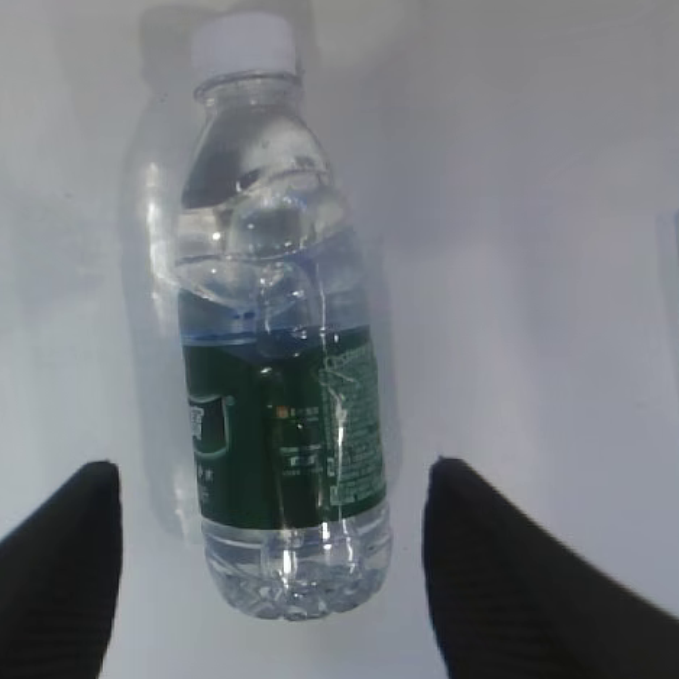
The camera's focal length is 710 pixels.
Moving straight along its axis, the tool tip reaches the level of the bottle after 3 inches.
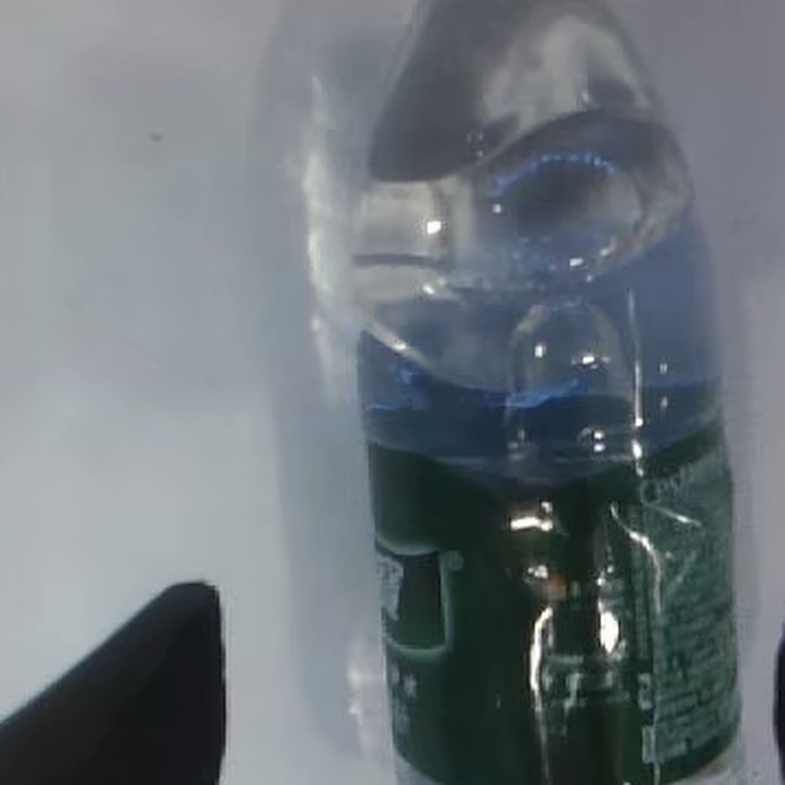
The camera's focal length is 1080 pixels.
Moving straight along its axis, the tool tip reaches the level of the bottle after 2 inches.
